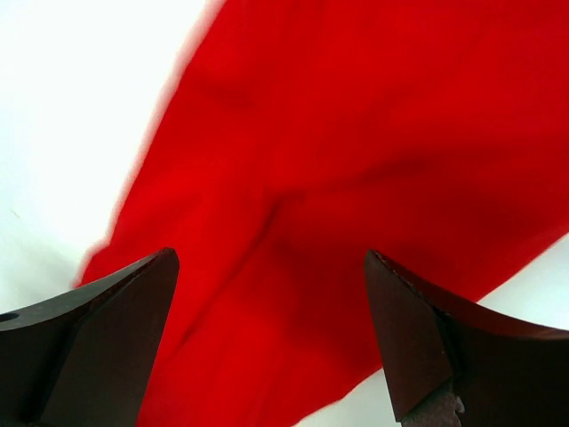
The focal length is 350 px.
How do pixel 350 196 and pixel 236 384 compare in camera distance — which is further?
pixel 236 384

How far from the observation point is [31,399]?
6.7 cm

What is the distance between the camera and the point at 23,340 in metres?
0.063

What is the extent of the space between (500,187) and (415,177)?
0.041m

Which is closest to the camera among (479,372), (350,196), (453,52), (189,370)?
(479,372)

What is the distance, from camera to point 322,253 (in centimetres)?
21.9

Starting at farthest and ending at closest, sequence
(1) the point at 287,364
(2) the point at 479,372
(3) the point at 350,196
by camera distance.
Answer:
(1) the point at 287,364, (3) the point at 350,196, (2) the point at 479,372

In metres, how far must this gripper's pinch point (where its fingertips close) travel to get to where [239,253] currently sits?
0.096

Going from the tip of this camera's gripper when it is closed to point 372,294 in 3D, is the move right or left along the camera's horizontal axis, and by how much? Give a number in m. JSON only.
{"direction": "right", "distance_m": 0.042}

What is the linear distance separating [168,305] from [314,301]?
11.4 cm

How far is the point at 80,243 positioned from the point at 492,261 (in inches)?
12.79

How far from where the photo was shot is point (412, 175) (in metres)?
0.190

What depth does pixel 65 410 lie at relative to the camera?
3.00 inches

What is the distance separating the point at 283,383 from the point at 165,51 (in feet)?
0.822

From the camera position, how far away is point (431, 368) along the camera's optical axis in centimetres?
8.3

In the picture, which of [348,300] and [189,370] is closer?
[348,300]

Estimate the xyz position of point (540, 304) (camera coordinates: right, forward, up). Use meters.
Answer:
(0.136, 0.182, -0.045)

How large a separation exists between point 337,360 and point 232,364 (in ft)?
0.292

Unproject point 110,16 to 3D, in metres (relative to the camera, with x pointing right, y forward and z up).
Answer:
(-0.124, 0.244, 0.144)

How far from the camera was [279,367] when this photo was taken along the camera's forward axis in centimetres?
25.7

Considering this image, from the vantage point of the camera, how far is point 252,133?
220 millimetres

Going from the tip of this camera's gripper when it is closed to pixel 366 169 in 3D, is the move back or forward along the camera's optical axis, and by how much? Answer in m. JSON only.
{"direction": "forward", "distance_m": 0.048}

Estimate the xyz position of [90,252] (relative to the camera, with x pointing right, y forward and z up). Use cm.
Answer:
(-17.6, 31.3, -3.0)

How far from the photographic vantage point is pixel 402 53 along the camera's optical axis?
0.175 meters

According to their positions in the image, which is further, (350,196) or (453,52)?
(350,196)

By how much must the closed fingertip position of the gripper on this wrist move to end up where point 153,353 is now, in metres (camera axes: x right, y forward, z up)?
(-0.041, -0.024, -0.032)

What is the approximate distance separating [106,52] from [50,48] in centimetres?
6.0
